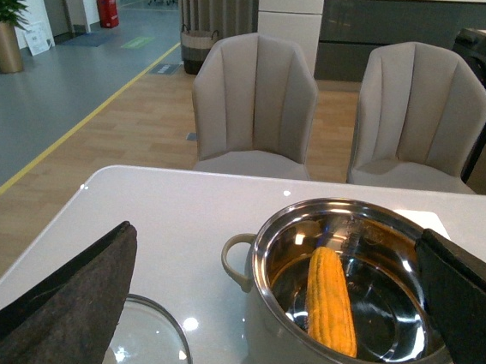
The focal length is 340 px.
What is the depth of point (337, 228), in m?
0.47
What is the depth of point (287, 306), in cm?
44.2
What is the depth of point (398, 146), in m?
1.42
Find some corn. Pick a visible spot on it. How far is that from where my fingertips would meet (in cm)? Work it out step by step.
Where the fingertips would meet: pixel (273, 237), depth ≈ 10.2 cm
Corn: pixel (331, 327), depth ≈ 34.6 cm
Forward = object depth - fingertip depth = 34.6 - 10.2 = 24.4 cm
Right of the fingertips ≈ 8.0 cm
Down from the fingertips ≈ 14.4 cm
Total distance = √(forward² + right² + down²) = √(24.4² + 8.0² + 14.4²) = 29.4 cm
